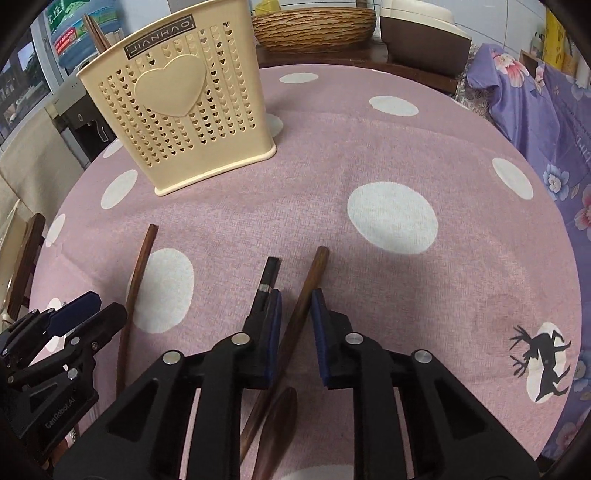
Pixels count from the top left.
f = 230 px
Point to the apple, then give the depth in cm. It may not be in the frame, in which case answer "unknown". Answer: unknown
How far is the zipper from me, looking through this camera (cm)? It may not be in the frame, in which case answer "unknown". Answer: unknown
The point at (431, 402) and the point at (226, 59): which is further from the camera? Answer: the point at (226, 59)
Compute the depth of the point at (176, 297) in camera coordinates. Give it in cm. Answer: Approximately 13.8 centimetres.
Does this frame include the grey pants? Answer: No
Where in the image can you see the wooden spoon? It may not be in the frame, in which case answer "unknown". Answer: (280, 417)
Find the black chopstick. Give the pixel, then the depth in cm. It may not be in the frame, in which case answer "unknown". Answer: (267, 277), 13.6 centimetres
